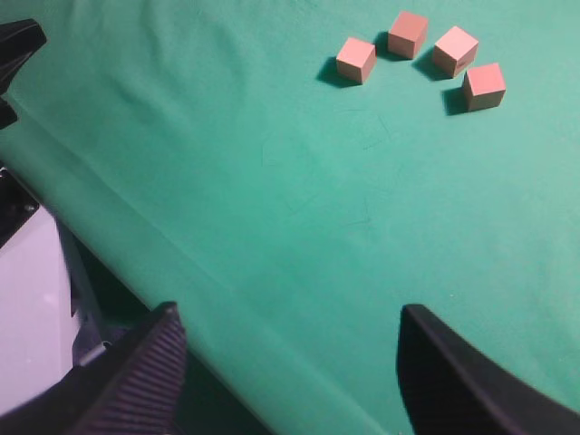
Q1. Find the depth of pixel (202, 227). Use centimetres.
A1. Somewhere near 46.9 cm.

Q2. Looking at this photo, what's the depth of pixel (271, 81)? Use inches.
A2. The depth is 20.1 in.

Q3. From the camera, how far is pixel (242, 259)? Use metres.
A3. Pixel (242, 259) sits about 0.447 m away.

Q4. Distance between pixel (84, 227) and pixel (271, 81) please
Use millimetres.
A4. They're about 268 mm apart.

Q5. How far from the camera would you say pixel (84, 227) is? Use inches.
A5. 19.9 in.

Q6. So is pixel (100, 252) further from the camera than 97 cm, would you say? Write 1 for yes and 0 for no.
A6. 0

